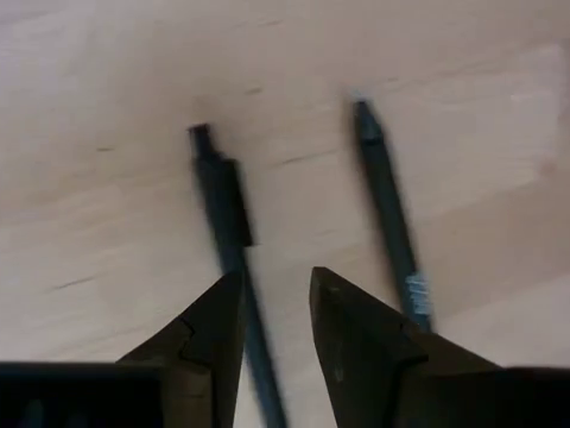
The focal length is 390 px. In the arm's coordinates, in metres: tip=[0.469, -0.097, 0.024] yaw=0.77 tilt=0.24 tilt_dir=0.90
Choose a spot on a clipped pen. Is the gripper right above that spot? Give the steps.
Clipped pen: at (228, 220)
Spot straight below the gripper: (247, 255)
Gap right in the image ≈ -0.007 m
Gap up in the image ≈ 0.013 m
Image right, in the arm's axes = (cos(yaw), sin(yaw)) = (cos(0.77), sin(0.77)) = (0.718, 0.696)
Image up, in the arm's axes = (-sin(yaw), cos(yaw)) = (-0.696, 0.718)
Move = gap right × image right + gap up × image up = -0.007 × (0.718, 0.696) + 0.013 × (-0.696, 0.718) = (-0.014, 0.004) m
Goal = tip + move = (0.469, -0.097) + (-0.014, 0.004) = (0.455, -0.093) m
Length of the move = √((-0.014)² + 0.004²) = 0.015 m
Lined up (within 0.02 m)? 0.015 < 0.02, so yes
